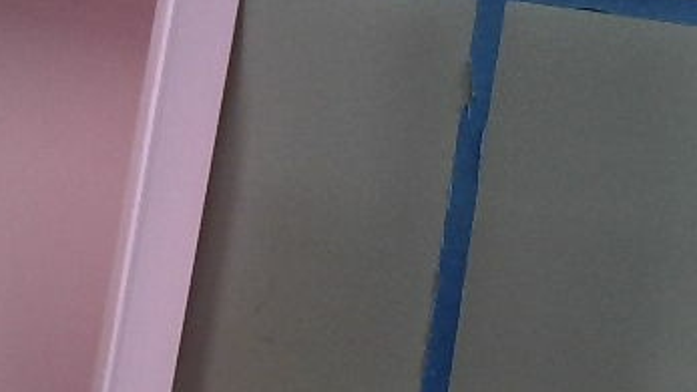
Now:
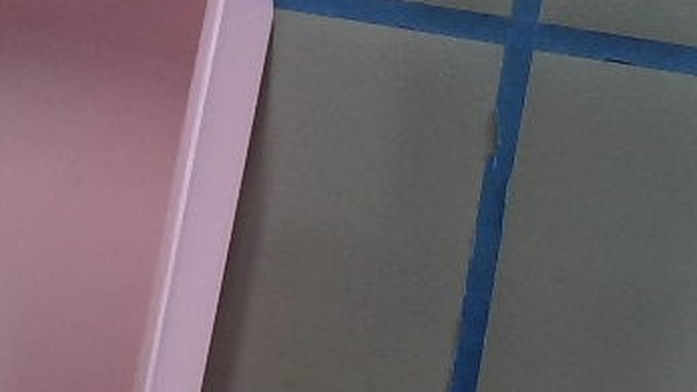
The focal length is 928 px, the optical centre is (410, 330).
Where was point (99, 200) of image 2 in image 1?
[73, 158]
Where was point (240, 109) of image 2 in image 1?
[209, 60]
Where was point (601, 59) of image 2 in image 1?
[574, 8]
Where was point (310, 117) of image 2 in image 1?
[283, 72]
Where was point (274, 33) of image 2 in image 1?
out of view
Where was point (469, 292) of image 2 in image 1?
[445, 244]
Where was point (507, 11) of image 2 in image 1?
out of view
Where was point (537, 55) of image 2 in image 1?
[510, 5]
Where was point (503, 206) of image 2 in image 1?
[478, 157]
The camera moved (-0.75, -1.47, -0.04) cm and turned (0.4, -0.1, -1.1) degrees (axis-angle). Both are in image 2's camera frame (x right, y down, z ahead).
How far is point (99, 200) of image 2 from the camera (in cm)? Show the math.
Match in image 1: (73, 158)
Lens distortion: small
With the camera's turn undone = (73, 158) rotated by (-0.4, 0.1, 1.1) degrees = (79, 158)
Parallax in y = 158 - 200 = -42 px
Pixels from centre = 158 - 330 = -172 px
Depth = (focal length · move down - pixels from centre · move ahead) / parallax = (928 · (-1.47) - (-172) · (-0.04)) / (-42) = (-1364.16 - 6.88) / (-42) = -1371.04 / (-42) = 32.6 cm
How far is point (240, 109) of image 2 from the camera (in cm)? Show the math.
Match in image 1: (209, 60)
Lens distortion: small
With the camera's turn undone = (209, 60) rotated by (-0.4, 0.1, 1.1) degrees = (216, 63)
Parallax in y = 63 - 109 = -46 px
Pixels from centre = 63 - 330 = -267 px
Depth = (focal length · move down - pixels from centre · move ahead) / parallax = (928 · (-1.47) - (-267) · (-0.04)) / (-46) = (-1364.16 - 10.68) / (-46) = -1374.84 / (-46) = 29.9 cm
